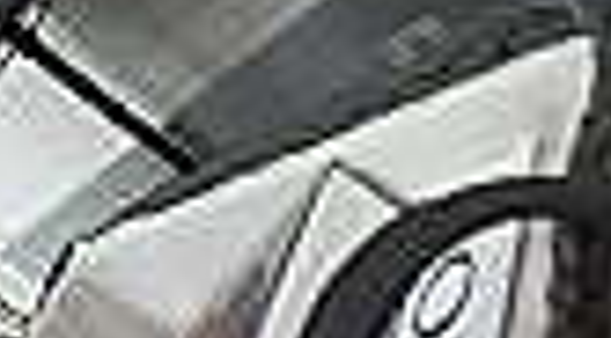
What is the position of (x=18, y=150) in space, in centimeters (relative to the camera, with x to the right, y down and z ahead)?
(-51.3, -3.0, 108.5)

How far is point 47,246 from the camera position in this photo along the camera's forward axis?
133.4cm

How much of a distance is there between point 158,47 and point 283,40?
20.9cm

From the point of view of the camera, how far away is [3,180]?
48.19 inches

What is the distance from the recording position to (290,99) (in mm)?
653

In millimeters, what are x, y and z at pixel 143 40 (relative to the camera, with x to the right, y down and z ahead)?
(-189, -152, 733)

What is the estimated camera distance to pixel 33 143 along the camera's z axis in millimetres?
1041

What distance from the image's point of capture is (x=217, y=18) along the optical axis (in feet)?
2.163

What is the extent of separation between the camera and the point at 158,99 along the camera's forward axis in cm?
81.4

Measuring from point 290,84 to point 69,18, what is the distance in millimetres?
319

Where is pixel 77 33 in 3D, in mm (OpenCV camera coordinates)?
(-287, -173, 772)

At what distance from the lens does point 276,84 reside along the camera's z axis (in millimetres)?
641

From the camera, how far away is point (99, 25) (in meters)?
0.746

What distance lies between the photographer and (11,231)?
1.439 m
